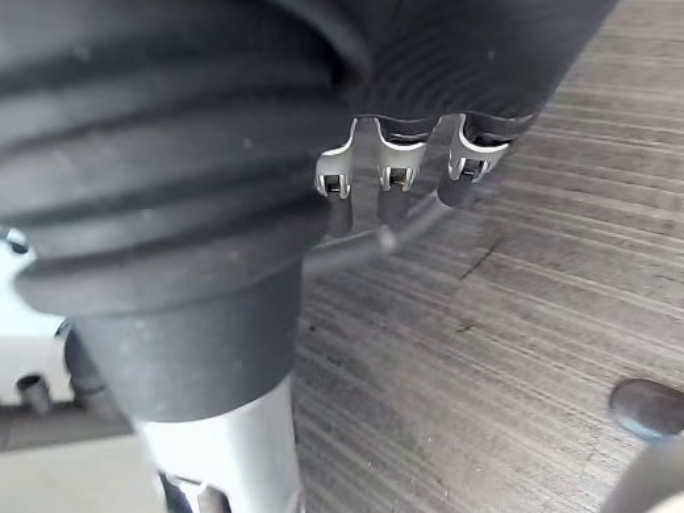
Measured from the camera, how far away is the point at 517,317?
53.9cm

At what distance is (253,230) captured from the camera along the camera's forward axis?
0.053m

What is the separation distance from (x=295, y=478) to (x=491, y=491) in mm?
560

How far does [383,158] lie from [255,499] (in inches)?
4.84

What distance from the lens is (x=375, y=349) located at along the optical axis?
2.000 feet

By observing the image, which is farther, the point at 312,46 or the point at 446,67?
the point at 446,67

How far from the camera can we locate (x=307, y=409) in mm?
637

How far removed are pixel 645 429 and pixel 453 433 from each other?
0.215m

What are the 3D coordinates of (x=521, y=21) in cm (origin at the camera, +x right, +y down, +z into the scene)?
(2.9, -3.8, 7.0)

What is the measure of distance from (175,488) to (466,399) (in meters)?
0.548

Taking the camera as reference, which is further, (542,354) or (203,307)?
(542,354)

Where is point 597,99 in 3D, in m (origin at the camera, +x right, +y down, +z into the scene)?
(0.326, -0.199, 0.549)

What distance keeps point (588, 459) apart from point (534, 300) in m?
0.199

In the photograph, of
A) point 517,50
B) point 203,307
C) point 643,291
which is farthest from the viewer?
point 643,291

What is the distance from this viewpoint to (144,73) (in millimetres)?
43

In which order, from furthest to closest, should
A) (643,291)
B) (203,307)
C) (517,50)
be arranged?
(643,291), (517,50), (203,307)

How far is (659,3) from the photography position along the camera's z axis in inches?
21.33

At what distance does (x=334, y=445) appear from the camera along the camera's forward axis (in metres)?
0.608

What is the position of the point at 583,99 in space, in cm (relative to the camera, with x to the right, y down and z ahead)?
(31.1, -20.2, 55.5)

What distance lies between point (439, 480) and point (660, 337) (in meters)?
0.323

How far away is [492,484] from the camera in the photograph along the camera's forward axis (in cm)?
51.6

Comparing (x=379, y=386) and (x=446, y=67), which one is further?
(x=379, y=386)

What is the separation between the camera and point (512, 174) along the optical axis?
0.574 meters
